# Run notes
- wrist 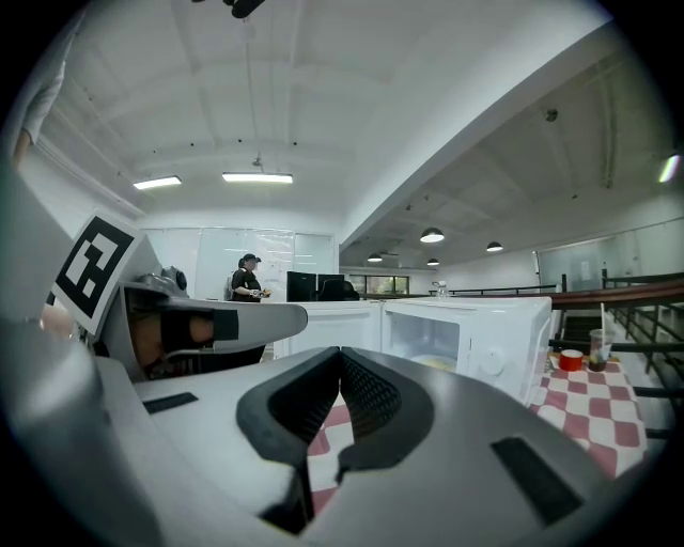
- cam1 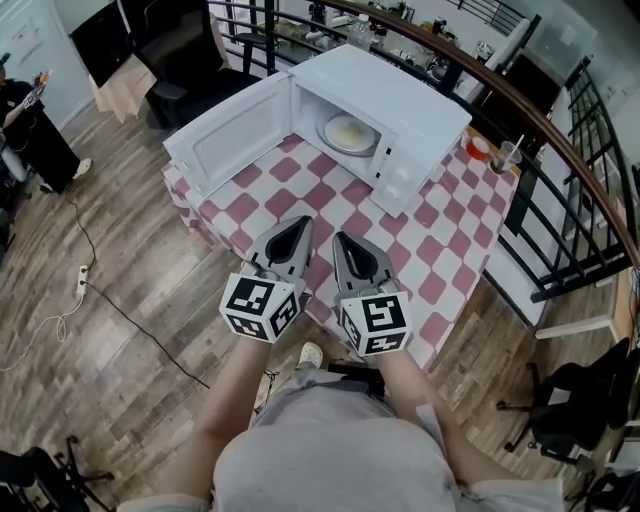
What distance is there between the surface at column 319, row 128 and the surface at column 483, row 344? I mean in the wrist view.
The direct distance between the surface at column 319, row 128 and the surface at column 483, row 344 works out to 3.25 m.
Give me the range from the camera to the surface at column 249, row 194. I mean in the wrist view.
From where the picture was taken, the surface at column 249, row 194 is about 3.21 m away.
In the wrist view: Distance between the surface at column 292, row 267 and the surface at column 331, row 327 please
The segment joining the surface at column 292, row 267 and the surface at column 331, row 327 has a length of 3.18 m.
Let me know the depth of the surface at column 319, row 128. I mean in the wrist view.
Looking through the camera, the surface at column 319, row 128 is about 2.15 m away.
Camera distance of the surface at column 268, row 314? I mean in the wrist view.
Relative to the camera, the surface at column 268, row 314 sits at a depth of 0.10 m.
